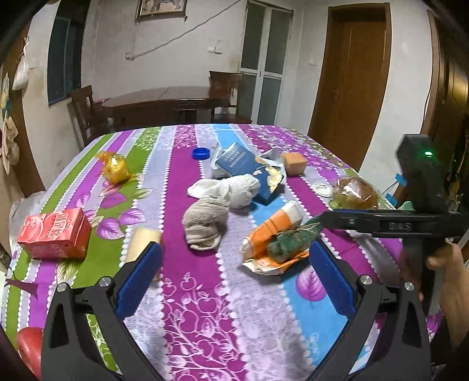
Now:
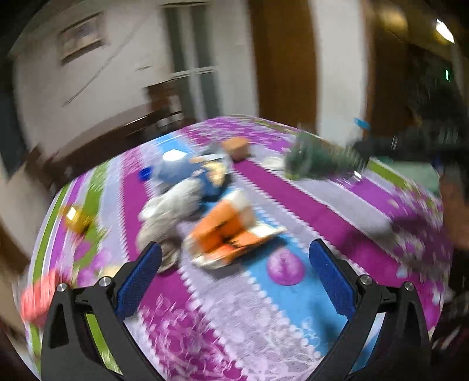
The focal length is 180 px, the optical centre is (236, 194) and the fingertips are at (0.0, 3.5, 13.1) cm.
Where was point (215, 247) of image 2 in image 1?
[265, 253]
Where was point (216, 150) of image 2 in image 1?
[274, 157]
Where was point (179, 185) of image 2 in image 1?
[239, 178]
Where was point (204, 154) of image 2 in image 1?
[263, 157]
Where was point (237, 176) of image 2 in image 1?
[289, 189]
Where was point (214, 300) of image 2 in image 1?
[241, 293]
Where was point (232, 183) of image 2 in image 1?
[284, 194]
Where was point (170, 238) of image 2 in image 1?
[218, 223]
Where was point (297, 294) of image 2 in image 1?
[314, 310]
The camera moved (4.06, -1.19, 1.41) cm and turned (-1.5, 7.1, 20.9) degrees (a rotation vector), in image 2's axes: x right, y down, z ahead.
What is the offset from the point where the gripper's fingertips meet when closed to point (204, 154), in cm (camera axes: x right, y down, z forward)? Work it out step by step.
Same point in image 1: (263, 157)
Lens distortion: too large to triangulate
Depth by eye ≈ 31.3 cm
Right of the camera ≈ -5.7 cm
Down from the camera ≈ -7.2 cm
Offset = (right, down, depth) - fingertips = (-5.7, -7.2, 31.3) - (0.0, 3.5, 13.1) = (-5.7, -10.7, 18.2) cm
If I closed now, would that point be between the fingertips? no
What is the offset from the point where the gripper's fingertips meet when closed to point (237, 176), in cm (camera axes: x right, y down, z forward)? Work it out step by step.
Same point in image 1: (289, 189)
Lens distortion: too large to triangulate
Depth by eye ≈ 30.5 cm
Right of the camera = (x - centre x) · depth / focal length = (237 - 236) · 30.5 / 180 = 0.2 cm
Down from the camera = (y - centre y) · depth / focal length = (176 - 194) · 30.5 / 180 = -3.0 cm
Offset = (right, down, depth) - fingertips = (0.2, -3.0, 30.5) - (0.0, 3.5, 13.1) = (0.2, -6.5, 17.4) cm
If I closed now, would that point be between the fingertips? no
